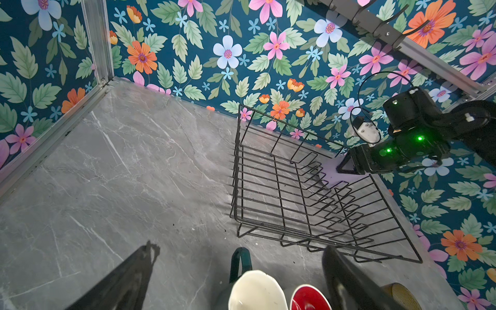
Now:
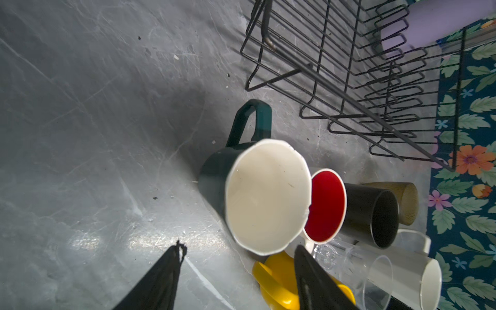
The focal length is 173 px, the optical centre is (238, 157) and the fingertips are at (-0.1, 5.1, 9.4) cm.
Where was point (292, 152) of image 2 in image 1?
[266, 277]
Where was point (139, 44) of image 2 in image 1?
[173, 228]
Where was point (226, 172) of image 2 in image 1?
[227, 302]
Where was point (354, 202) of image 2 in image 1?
out of view
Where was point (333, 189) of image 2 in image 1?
[315, 301]
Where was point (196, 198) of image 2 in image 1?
out of view
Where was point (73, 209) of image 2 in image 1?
out of view
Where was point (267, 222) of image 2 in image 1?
out of view
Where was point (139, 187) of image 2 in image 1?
out of view
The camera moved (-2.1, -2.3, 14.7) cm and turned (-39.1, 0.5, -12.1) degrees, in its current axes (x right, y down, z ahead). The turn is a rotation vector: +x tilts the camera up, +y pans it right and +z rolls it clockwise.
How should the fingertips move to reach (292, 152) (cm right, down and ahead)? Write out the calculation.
Match in image 1: (266, 277)
Lens distortion: small, but non-square pixels can throw off triangulation
Estimated depth ≈ 14.2 cm
Right of the camera = (x - centre x) * depth / focal length = (292 - 238) * 14.2 / 173 = 4.4 cm
Down from the camera = (y - centre y) * depth / focal length = (152 - 157) * 14.2 / 173 = -0.4 cm
From the fingertips = (right, down, depth) - fingertips = (4.4, -0.4, 14.2) - (-0.1, 5.1, 9.4) = (4.5, -5.5, 4.8) cm
Between the fingers? no
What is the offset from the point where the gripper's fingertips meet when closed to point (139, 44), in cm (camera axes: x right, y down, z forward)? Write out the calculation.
Match in image 1: (173, 228)
Lens distortion: small, but non-square pixels can throw off triangulation
Estimated depth ≈ 19.0 cm
Right of the camera ≈ -10.8 cm
Down from the camera ≈ -11.6 cm
From the fingertips = (right, down, depth) - fingertips = (-10.8, -11.6, 19.0) - (-0.1, 5.1, 9.4) = (-10.7, -16.7, 9.6) cm
Between the fingers? no
